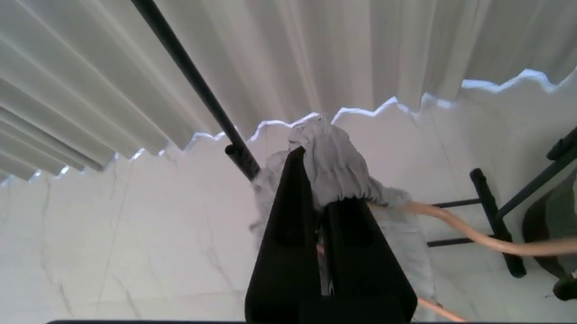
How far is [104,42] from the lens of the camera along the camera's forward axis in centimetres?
106.2

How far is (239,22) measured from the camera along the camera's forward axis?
1019mm

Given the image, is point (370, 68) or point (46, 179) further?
point (46, 179)

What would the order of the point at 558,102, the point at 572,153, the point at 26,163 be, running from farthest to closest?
the point at 26,163, the point at 558,102, the point at 572,153

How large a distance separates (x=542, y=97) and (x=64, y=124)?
2225 mm

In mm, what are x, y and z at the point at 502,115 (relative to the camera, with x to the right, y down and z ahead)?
(949, -209, 1273)

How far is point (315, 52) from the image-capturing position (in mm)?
1135

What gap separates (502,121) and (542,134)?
14.6 centimetres

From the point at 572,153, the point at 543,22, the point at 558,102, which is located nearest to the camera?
the point at 572,153

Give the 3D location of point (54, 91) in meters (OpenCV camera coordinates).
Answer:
(-0.987, -0.303, 1.215)

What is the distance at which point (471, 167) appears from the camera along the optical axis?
119.7 centimetres

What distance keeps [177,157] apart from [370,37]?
3.748 ft

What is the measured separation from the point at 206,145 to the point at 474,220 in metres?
1.294

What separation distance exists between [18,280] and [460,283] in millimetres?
2007

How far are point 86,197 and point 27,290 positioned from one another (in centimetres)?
49.7

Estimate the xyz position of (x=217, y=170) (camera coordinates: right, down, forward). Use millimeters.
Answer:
(-359, 40, 1496)

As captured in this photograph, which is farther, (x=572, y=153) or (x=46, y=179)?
(x=46, y=179)

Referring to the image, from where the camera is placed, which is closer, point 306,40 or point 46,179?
point 306,40

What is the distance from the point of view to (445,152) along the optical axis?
1.253m

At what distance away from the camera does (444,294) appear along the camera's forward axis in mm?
1003

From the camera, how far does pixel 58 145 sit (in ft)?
4.933

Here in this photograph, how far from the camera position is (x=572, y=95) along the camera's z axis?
124.3cm

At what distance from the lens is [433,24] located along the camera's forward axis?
3.362ft
